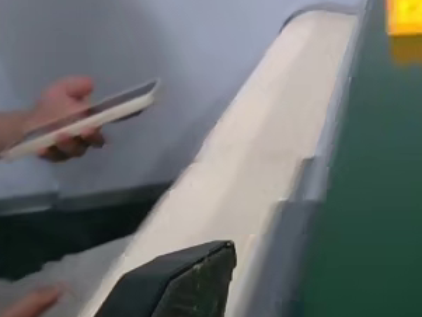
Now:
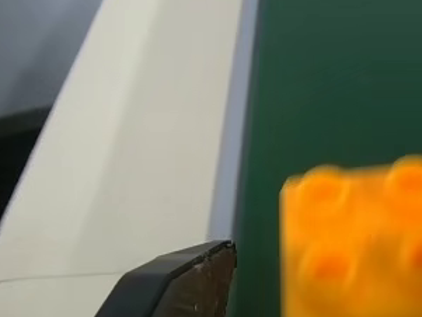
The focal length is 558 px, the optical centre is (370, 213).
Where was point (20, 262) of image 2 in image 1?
[211, 154]
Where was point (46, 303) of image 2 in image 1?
[226, 168]
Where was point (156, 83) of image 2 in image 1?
[291, 92]
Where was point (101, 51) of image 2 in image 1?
[257, 80]
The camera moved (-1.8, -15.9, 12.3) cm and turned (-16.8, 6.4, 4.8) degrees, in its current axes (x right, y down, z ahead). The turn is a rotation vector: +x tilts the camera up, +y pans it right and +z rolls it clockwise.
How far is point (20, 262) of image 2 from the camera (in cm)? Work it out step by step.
Match in image 1: (211, 154)
Lens distortion: too large to triangulate
Depth ≈ 22.4 cm
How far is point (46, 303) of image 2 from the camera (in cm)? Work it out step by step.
Match in image 1: (226, 168)
Lens distortion: small
With the camera's turn undone = (226, 168) rotated by (16.8, -6.4, -4.8) degrees = (133, 6)
Shift in y = 6 - 303 = -297 px
Pixels from centre = 6 - 213 = -207 px
Depth = (focal length · move down - pixels from centre · move ahead) / shift = (558 · (-15.9) - (-207) · 12.3) / (-297) = (-8872.2 - (-2546.1)) / (-297) = -6326.1 / (-297) = 21.3 cm
